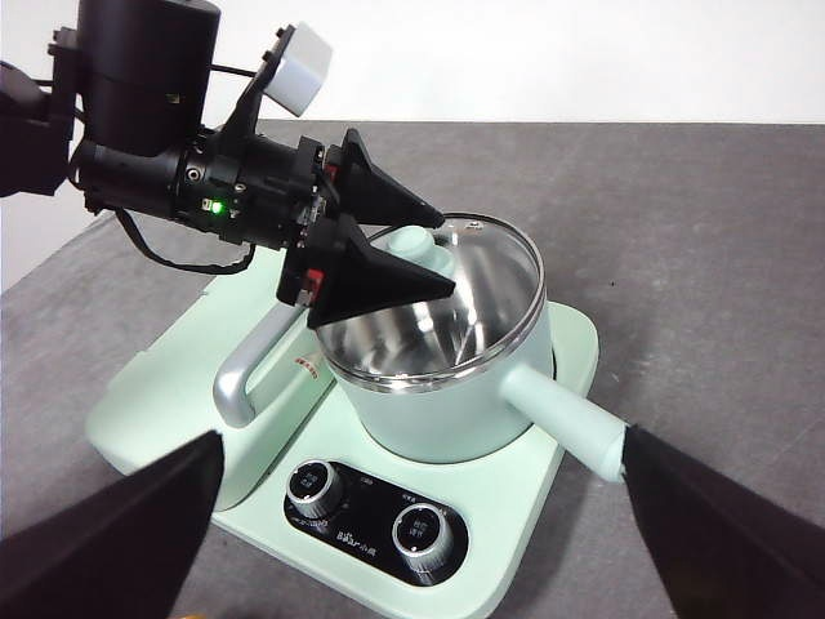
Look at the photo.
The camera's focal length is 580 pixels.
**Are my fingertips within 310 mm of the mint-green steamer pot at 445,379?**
yes

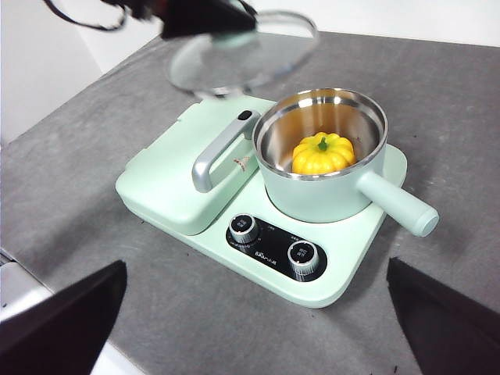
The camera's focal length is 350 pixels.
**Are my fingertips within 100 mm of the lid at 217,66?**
no

